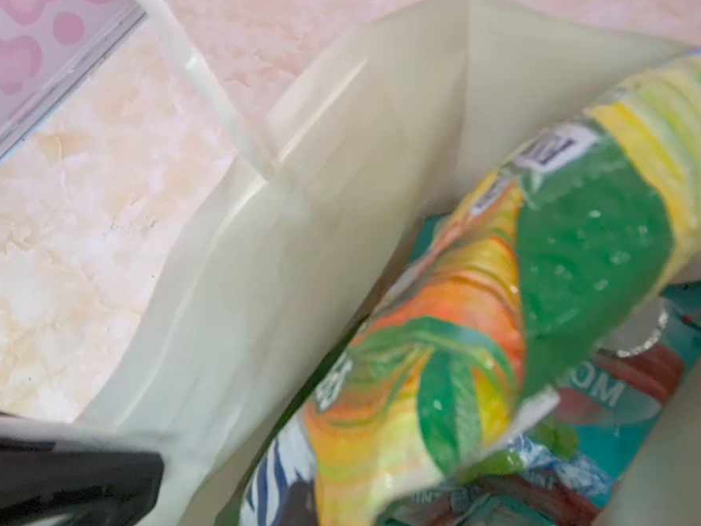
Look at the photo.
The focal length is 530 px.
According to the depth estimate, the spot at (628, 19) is 41 centimeters from the camera.
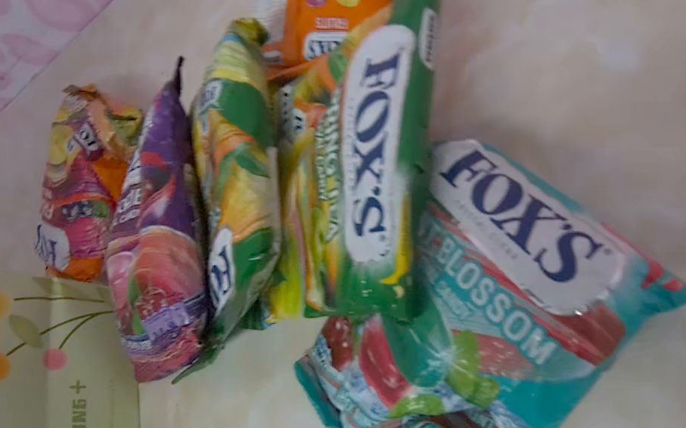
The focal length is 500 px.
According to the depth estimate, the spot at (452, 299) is 18 centimeters from the camera.
